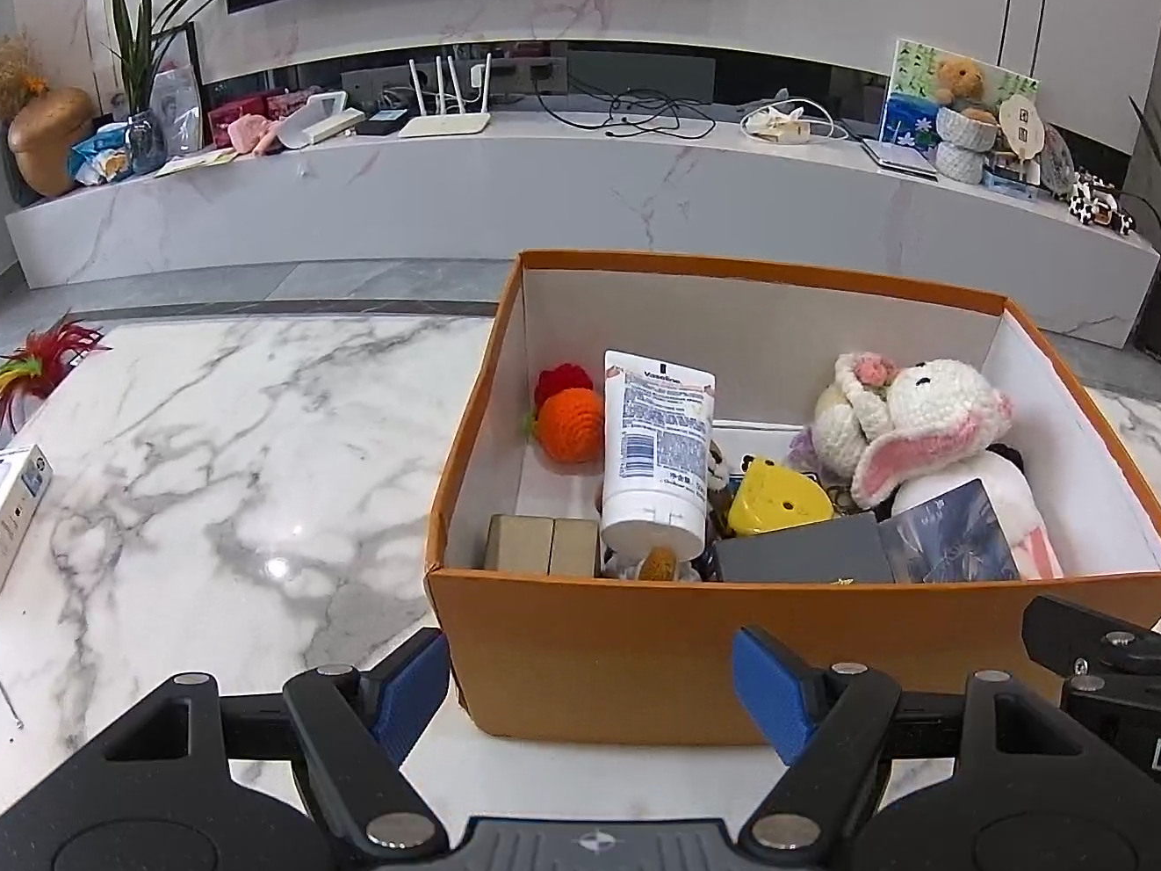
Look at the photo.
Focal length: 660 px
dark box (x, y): (804,560)
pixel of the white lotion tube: (656,454)
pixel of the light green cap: Not in frame
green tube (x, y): Not in view
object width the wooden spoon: Wooden spoon not found
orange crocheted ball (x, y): (571,424)
